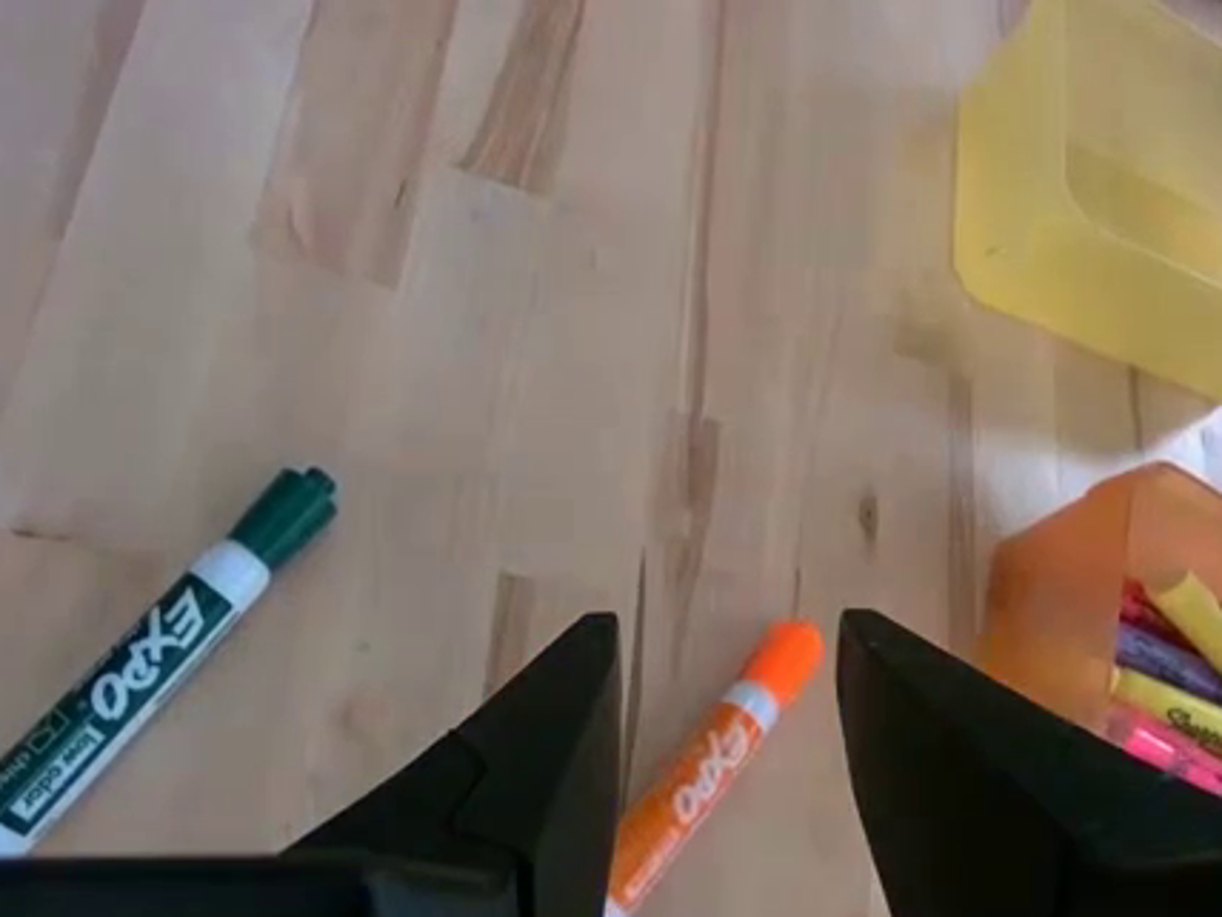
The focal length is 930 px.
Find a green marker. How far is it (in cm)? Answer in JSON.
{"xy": [84, 732], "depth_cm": 20.5}
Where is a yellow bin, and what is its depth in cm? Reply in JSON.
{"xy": [1169, 209], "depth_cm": 45.0}
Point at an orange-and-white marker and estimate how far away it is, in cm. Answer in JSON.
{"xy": [669, 812], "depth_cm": 26.5}
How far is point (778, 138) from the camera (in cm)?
36.0
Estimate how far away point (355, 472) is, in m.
0.260
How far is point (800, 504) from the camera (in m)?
0.319
